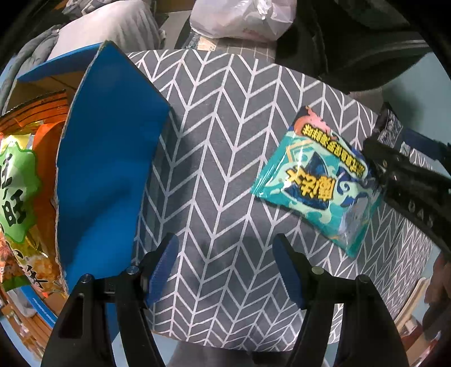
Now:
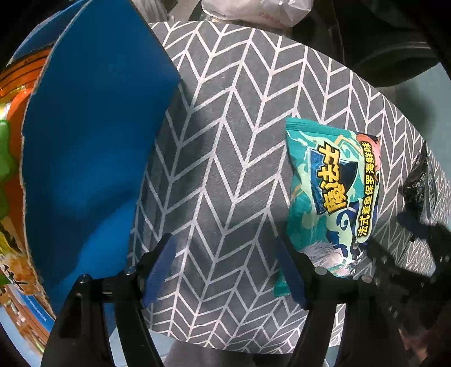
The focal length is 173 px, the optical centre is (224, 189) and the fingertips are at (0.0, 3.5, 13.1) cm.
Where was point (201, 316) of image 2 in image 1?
[199, 314]
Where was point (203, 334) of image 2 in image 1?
[202, 332]
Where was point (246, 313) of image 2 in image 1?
[239, 310]
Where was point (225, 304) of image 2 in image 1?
[219, 302]
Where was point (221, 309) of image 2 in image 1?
[216, 307]
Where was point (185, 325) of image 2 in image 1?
[185, 324]
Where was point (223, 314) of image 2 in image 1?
[218, 311]
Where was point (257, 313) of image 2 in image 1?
[250, 310]
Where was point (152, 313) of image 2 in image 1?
[154, 313]
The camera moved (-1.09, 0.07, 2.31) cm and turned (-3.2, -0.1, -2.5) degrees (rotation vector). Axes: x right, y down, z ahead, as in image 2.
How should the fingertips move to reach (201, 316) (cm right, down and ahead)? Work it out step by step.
Same point in image 1: (199, 314)
Lens distortion: large, but it has little effect on this depth
Corrected for the turn = (199, 314) rotated by (3.2, 0.1, 2.5) degrees = (195, 299)
Disparity in y = 299 - 316 = -17 px
Pixels from centre = 299 - 189 = 110 px
Depth = (focal length * move down - pixels from centre * move ahead) / disparity = (173 * 0.07 - 110 * 2.31) / (-17) = (12.11 - 254.1) / (-17) = -241.99 / (-17) = 14.2 cm
Right of the camera ~ -2.3 cm
Down from the camera ~ 13.0 cm
From the fingertips = (right, down, depth) - fingertips = (-2.3, 13.0, 14.2) - (0.0, 3.5, 13.1) = (-2.3, 9.5, 1.1) cm
Would closing now pinch that exact spot? no
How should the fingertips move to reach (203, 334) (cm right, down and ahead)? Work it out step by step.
Same point in image 1: (202, 332)
Lens distortion: large, but it has little effect on this depth
Corrected for the turn = (202, 332) rotated by (3.2, 0.1, 2.5) degrees = (197, 315)
Disparity in y = 315 - 334 = -19 px
Pixels from centre = 315 - 189 = 126 px
Depth = (focal length * move down - pixels from centre * move ahead) / disparity = (173 * 0.07 - 126 * 2.31) / (-19) = (12.11 - 291.06) / (-19) = -278.95 / (-19) = 14.7 cm
Right of the camera ~ -2.4 cm
Down from the camera ~ 16.6 cm
From the fingertips = (right, down, depth) - fingertips = (-2.4, 16.6, 14.7) - (0.0, 3.5, 13.1) = (-2.4, 13.1, 1.6) cm
Would closing now pinch that exact spot? no
